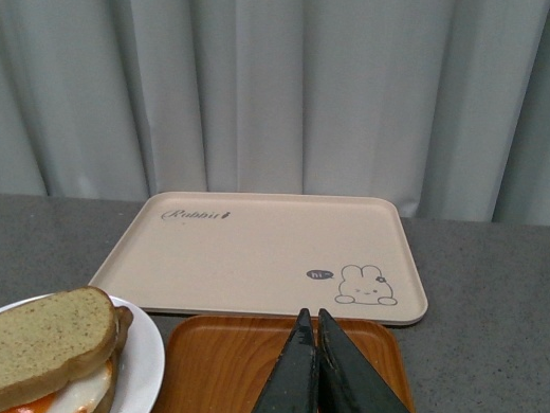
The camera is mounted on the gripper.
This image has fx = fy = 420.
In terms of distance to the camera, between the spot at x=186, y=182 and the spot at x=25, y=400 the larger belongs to the spot at x=186, y=182.
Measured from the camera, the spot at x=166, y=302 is 46.1cm away.
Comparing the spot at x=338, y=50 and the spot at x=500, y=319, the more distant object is the spot at x=338, y=50.
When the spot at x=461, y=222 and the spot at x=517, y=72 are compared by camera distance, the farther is the spot at x=461, y=222.
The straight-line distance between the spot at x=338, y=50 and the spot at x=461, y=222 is 30.2cm.
